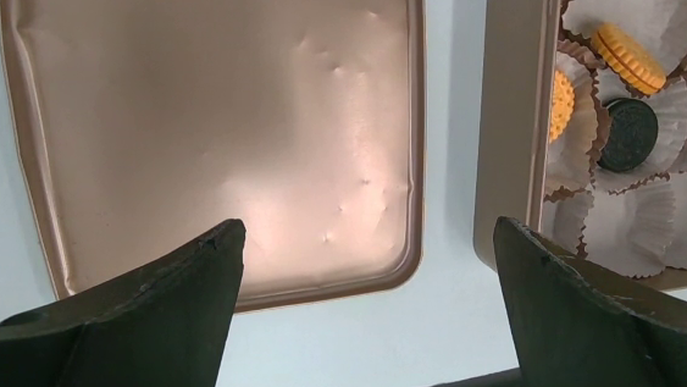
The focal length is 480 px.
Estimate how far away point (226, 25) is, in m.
0.23
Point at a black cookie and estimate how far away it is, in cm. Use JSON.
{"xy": [626, 134], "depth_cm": 29.2}
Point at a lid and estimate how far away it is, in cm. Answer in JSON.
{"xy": [212, 95], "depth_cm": 23.2}
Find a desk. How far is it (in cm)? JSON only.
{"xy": [449, 120], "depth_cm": 27.2}
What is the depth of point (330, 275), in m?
0.27
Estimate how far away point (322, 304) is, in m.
0.28
